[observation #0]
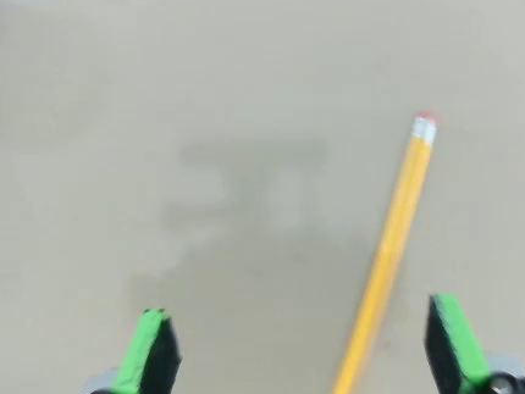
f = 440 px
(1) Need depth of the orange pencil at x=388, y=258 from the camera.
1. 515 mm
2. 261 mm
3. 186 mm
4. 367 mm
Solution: 2. 261 mm
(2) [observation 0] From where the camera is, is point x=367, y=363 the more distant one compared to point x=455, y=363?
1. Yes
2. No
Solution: 1. Yes
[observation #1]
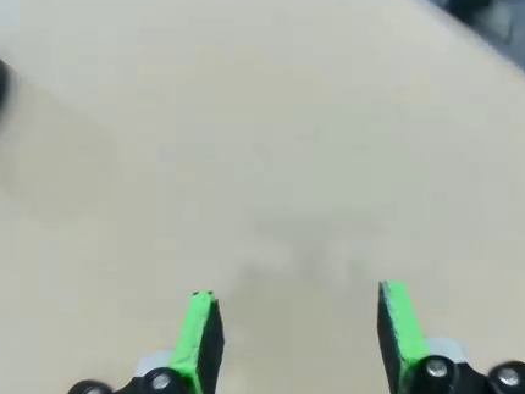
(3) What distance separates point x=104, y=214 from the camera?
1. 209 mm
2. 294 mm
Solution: 2. 294 mm
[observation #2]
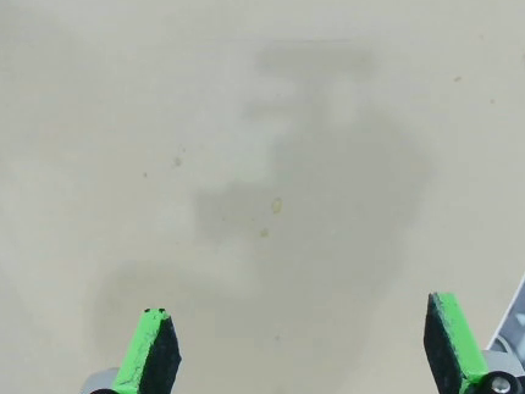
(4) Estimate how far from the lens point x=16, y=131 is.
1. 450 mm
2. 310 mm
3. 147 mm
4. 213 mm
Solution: 2. 310 mm
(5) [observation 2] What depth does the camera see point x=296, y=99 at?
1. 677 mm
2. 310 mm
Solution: 2. 310 mm
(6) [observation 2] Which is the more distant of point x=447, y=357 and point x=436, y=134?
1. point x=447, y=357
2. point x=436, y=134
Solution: 2. point x=436, y=134
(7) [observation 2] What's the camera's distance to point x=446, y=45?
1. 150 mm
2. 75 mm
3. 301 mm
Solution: 3. 301 mm
